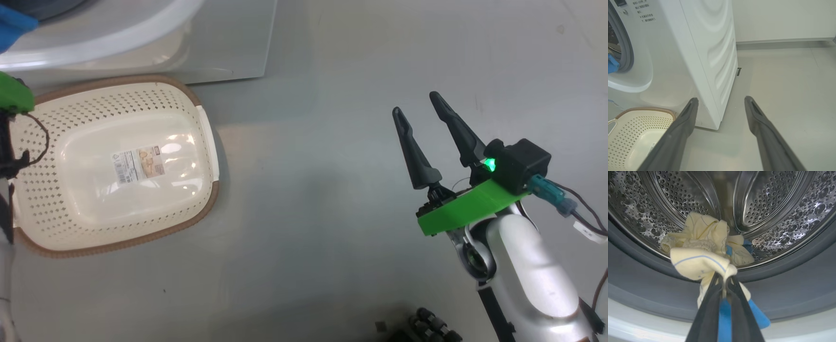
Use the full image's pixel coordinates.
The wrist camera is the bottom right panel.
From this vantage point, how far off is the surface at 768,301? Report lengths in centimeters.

13.9 cm.

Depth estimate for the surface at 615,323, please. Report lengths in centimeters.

17.8 cm.

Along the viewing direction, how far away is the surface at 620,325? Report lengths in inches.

7.1 in.

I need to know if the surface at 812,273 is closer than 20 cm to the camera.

Yep.

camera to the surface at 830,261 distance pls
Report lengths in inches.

4.4 in.

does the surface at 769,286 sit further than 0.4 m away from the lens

Nope.

